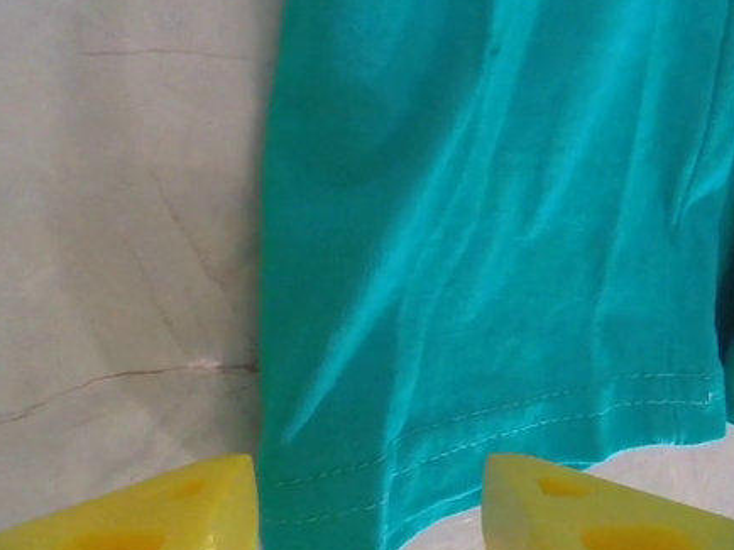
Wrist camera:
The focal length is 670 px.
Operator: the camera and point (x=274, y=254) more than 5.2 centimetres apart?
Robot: yes
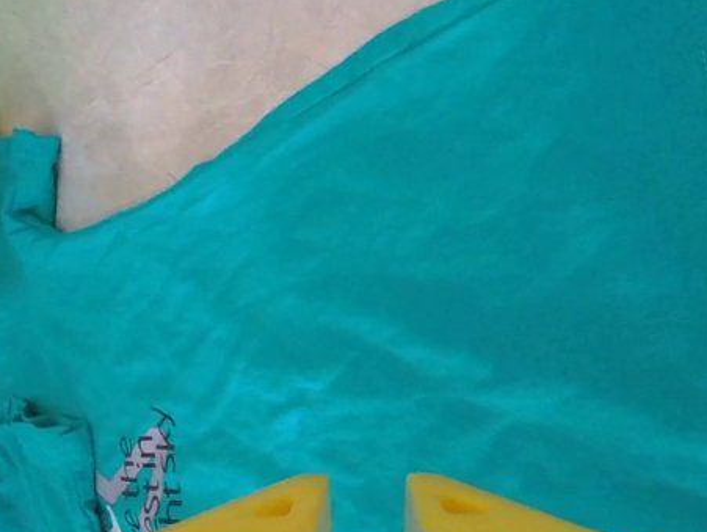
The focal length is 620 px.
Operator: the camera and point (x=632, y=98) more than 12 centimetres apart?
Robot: yes
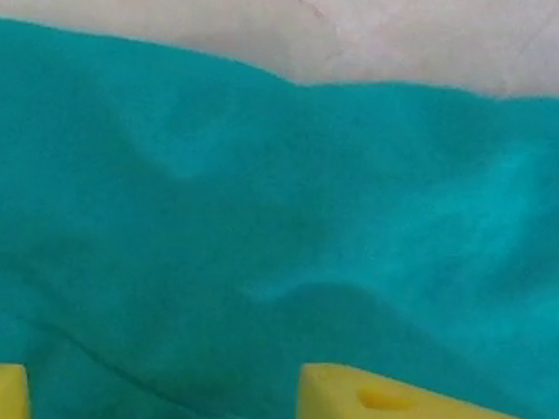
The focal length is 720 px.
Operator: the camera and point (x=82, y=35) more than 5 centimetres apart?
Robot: yes
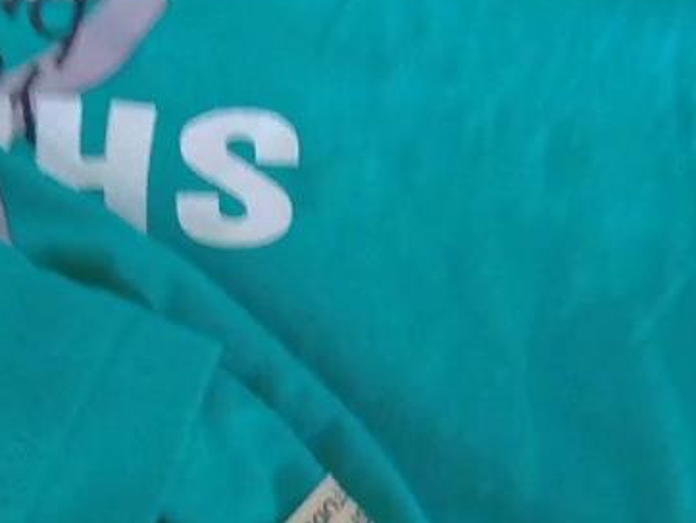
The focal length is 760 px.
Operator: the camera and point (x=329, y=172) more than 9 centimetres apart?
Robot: yes
